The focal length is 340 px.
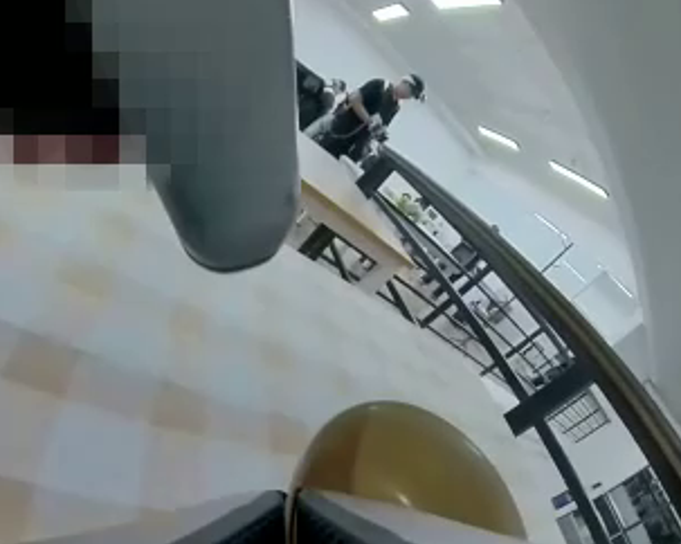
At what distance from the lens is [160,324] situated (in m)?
0.188

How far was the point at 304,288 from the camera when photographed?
371 mm

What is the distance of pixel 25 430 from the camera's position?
0.300 feet

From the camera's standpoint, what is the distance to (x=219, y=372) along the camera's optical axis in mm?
194

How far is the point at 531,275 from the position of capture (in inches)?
35.65

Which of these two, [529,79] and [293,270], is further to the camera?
[529,79]

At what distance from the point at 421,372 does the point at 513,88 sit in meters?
5.098

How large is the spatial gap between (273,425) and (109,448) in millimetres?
100

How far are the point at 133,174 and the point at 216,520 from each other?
33.3cm

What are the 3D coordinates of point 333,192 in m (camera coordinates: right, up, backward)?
(-0.019, 0.254, -1.084)

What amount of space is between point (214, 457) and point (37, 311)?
0.121 metres

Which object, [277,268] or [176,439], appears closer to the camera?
[176,439]

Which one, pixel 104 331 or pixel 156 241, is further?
pixel 156 241

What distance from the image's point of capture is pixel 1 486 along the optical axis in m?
0.070

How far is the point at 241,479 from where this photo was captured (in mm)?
147

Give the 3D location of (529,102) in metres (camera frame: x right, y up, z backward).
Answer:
(2.525, 2.295, -4.200)

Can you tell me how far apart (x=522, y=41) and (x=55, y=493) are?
4946 millimetres

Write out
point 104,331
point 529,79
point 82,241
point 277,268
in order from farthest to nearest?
point 529,79, point 277,268, point 82,241, point 104,331

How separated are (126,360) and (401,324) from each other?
420mm

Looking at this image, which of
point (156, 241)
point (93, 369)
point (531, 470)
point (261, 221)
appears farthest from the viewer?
point (531, 470)

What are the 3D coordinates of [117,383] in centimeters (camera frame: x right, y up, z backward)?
(-10.9, -5.3, -13.9)

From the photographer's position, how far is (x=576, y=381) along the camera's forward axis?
2.275 ft

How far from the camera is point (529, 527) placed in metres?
0.333
